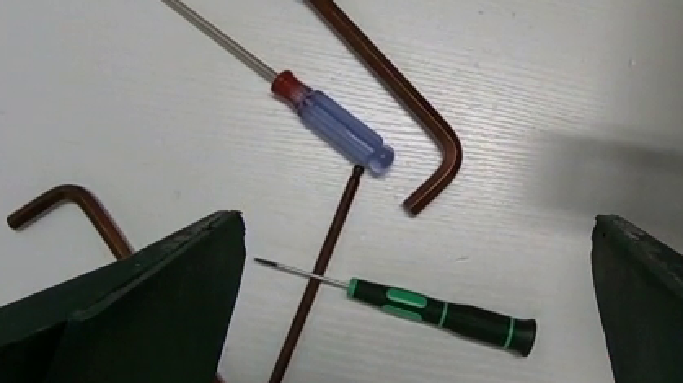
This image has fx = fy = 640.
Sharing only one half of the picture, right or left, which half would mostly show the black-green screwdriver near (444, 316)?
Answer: right
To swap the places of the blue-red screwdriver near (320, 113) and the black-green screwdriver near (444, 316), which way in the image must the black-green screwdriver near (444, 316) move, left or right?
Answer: left
